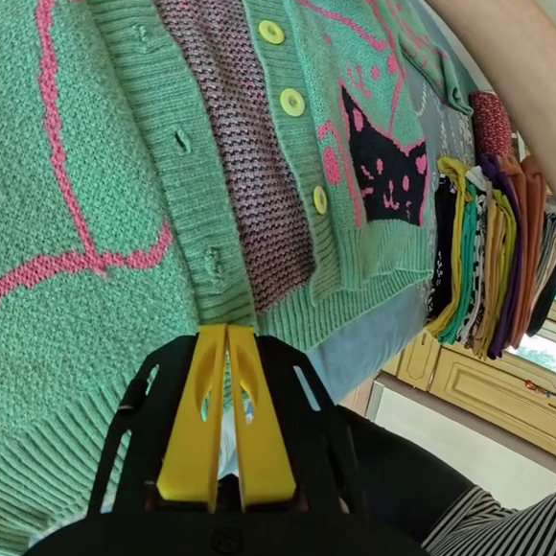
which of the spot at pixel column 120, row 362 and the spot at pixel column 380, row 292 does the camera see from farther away The spot at pixel column 380, row 292
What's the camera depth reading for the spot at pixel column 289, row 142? 19.6 cm
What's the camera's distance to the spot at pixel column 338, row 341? 29.5 cm
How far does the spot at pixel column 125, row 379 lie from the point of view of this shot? 12.8 cm
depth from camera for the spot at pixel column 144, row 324 13.5 cm
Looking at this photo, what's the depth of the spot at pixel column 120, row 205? 11.7 cm
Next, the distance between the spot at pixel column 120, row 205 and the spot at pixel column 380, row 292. 29.6 cm
